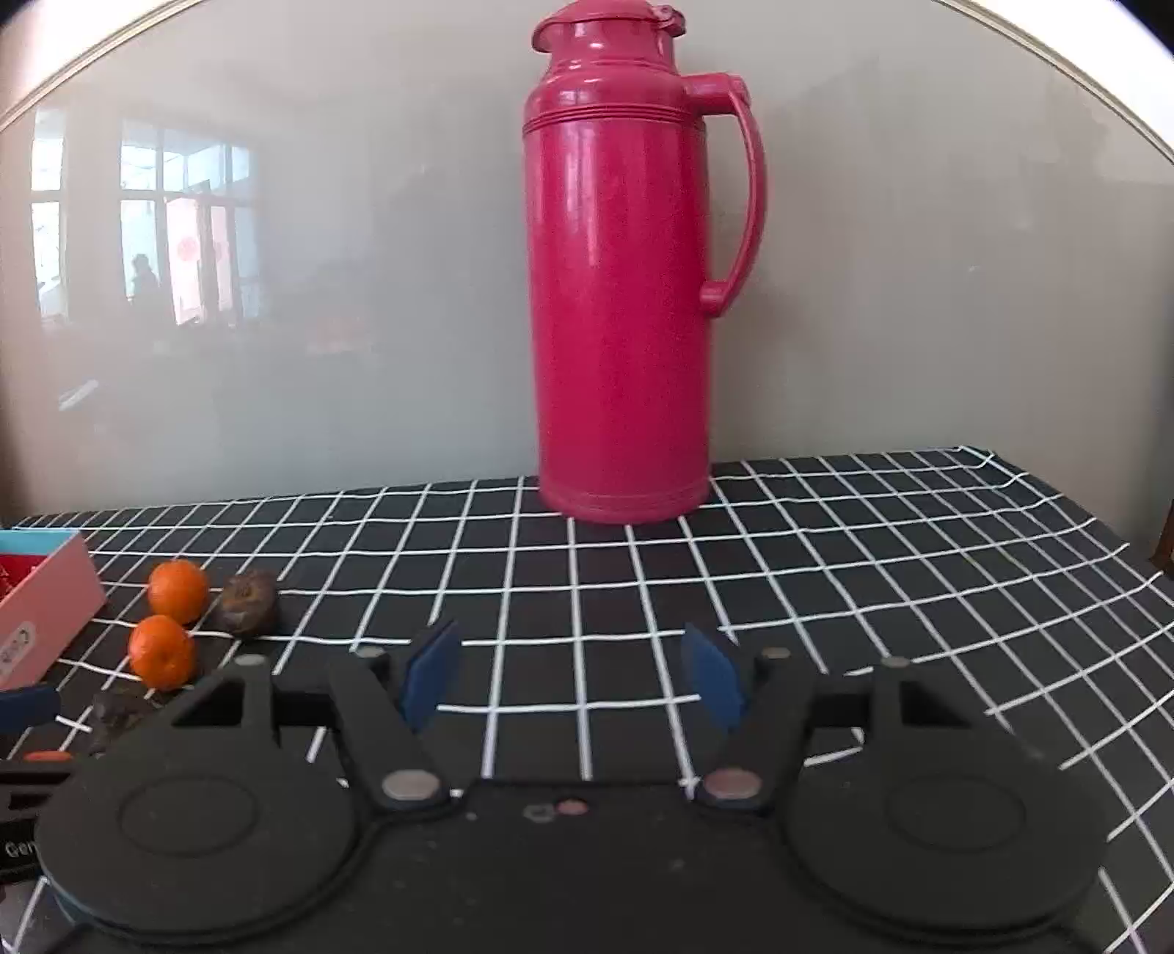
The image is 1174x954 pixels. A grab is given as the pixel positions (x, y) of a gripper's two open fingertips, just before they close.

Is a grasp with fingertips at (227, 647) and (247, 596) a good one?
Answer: Yes

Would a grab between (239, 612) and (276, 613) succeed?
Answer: No

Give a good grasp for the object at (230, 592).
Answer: [[208, 636], [299, 599]]

